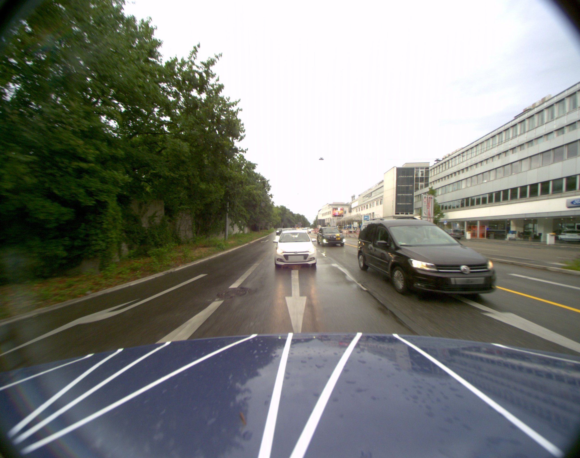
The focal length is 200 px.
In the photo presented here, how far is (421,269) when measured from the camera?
4.07 m

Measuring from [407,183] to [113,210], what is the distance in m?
63.9

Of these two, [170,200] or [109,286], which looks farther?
[170,200]

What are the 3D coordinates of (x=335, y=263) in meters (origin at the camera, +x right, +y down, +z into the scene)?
(2.03, 1.47, 9.37)

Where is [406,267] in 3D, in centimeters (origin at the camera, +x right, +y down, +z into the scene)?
(243, 76, 431)

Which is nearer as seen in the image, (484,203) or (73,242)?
(73,242)

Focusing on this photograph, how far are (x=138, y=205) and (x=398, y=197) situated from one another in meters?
60.4

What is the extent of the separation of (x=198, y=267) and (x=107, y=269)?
11.1ft

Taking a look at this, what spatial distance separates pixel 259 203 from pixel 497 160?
117ft

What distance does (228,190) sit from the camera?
17.9m

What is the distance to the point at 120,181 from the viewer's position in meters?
6.36

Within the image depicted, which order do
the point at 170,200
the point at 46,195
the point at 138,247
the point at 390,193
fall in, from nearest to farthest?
1. the point at 46,195
2. the point at 138,247
3. the point at 170,200
4. the point at 390,193

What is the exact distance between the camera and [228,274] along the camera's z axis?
8005 mm

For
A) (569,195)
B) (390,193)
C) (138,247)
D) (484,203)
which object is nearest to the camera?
(138,247)

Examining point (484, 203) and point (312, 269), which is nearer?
point (312, 269)

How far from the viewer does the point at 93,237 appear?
22.0ft

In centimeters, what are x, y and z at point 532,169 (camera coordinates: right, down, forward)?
(2948, -756, 2488)

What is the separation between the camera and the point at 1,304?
15.0 feet

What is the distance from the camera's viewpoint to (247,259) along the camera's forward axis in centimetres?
1161

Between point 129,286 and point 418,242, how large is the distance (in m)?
8.92

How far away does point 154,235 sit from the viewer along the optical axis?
36.1ft

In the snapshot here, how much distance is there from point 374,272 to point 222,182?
1026cm

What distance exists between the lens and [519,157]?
1042 inches
